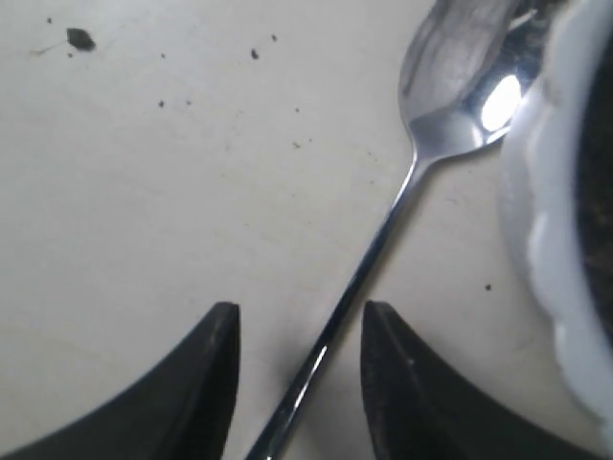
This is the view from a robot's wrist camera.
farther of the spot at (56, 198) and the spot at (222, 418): The spot at (56, 198)
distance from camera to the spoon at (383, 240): 144 mm
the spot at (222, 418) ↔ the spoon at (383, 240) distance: 71 mm
